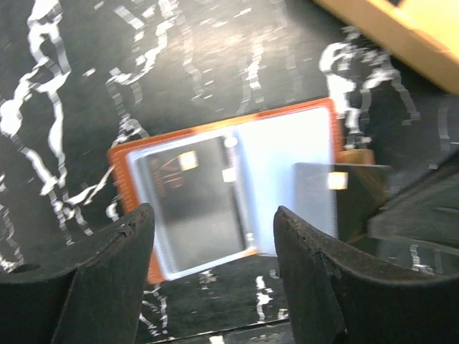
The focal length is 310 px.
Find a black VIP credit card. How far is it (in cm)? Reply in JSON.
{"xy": [190, 171], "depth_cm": 20.3}
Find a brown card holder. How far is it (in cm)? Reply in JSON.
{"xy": [120, 150], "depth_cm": 20.5}
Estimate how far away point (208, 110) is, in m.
0.210
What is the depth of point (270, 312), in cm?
25.7
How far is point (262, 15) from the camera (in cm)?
20.2
